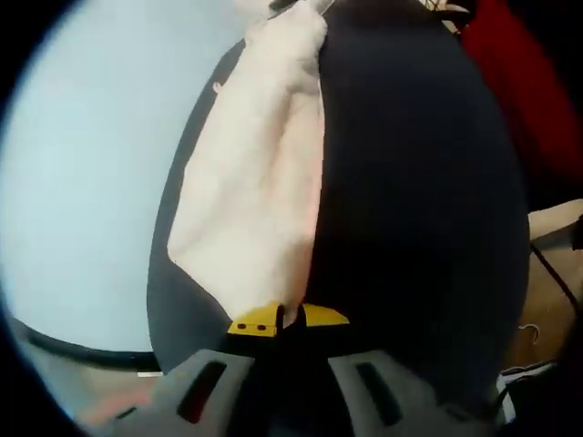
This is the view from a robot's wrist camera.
Query: What distance is there between pixel column 352, row 159 and pixel column 433, row 103?
[1] 11 centimeters
[2] 25 centimeters
[3] 16 centimeters
[4] 7 centimeters
Result: [4]
Query: Next, the distance between pixel column 190, row 330 and pixel column 308, row 318.
[1] 42 centimeters
[2] 80 centimeters
[3] 22 centimeters
Result: [3]
Query: Give the range difference of pixel column 352, row 159 relative to pixel column 239, row 328.
[1] 2 centimeters
[2] 3 centimeters
Result: [2]
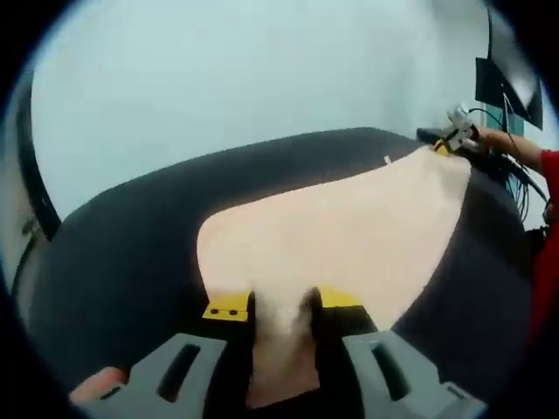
Query: What distance is there between the black table at column 131, row 253 and pixel column 185, row 228?
[1] 4 centimeters
[2] 16 centimeters
[3] 2 centimeters
[4] 7 centimeters
Result: [4]
Query: Next, the distance between the pale peach towel at column 349, row 235 and pixel column 243, row 161.
[1] 26 centimeters
[2] 8 centimeters
[3] 14 centimeters
Result: [1]
